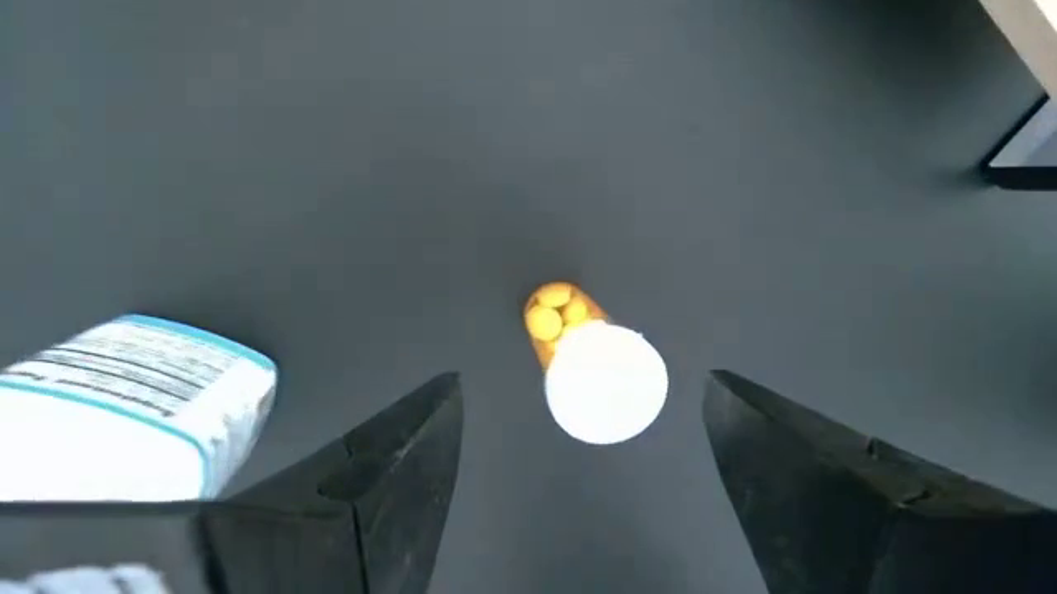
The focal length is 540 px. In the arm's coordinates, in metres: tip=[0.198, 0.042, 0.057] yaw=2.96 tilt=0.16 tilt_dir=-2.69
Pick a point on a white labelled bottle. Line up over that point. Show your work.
White labelled bottle: at (134, 405)
Spot straight below the gripper: (547, 317)
Gap right in the image ~ -0.098 m
Gap up in the image ~ -0.007 m
Image right, in the arm's axes = (cos(yaw), sin(yaw)) = (cos(2.96), sin(2.96)) = (-0.984, 0.181)
Image up, in the arm's axes = (-sin(yaw), cos(yaw)) = (-0.181, -0.984)
Move = gap right * image right + gap up * image up = -0.098 * (-0.984, 0.181) + (-0.007) * (-0.181, -0.984) = (0.098, -0.011) m
Goal = tip + move = (0.198, 0.042) + (0.098, -0.011) = (0.296, 0.031) m
Length of the move = sqrt(0.098**2 + (-0.011)**2) = 0.099 m
Lined up to begin with (within 0.02 m)? 0.099 >= 0.02, so no
